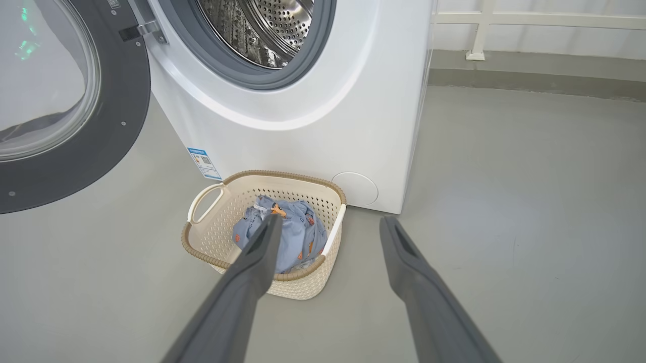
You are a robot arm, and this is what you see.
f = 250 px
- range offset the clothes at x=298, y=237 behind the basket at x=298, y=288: 6.9 centimeters
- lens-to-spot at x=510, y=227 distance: 50.6 centimeters
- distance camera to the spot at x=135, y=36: 41.7 centimeters
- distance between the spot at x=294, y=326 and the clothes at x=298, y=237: 15.0 centimeters
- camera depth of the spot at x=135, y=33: 41.7 centimeters
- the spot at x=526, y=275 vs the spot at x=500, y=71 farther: The spot at x=500, y=71
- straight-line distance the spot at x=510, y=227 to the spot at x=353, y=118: 40.0 centimeters
